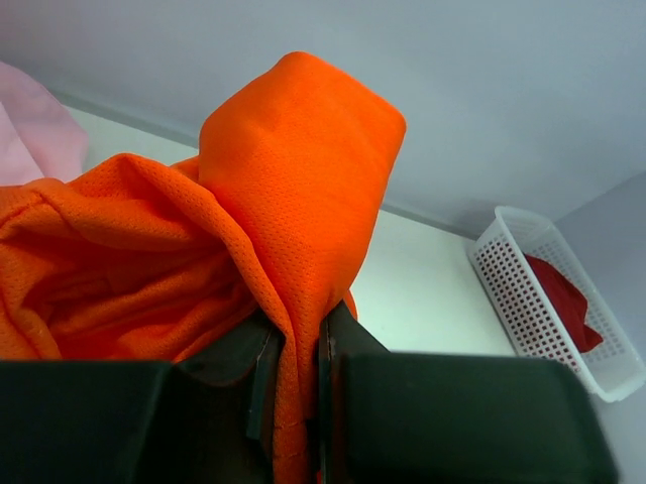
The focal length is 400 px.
| lens-to-surface at <539, 257> distance (centimeters) | 83 |
| nearer item, the surface at <473, 211> vs the surface at <28, 155> | surface at <28, 155> |
| the surface at <187, 240> depth from viewpoint (centimeters) | 12 |
| the surface at <429, 205> camera depth (centimeters) | 74 |
| sensor-to-surface at <530, 453> distance (centimeters) | 3 |
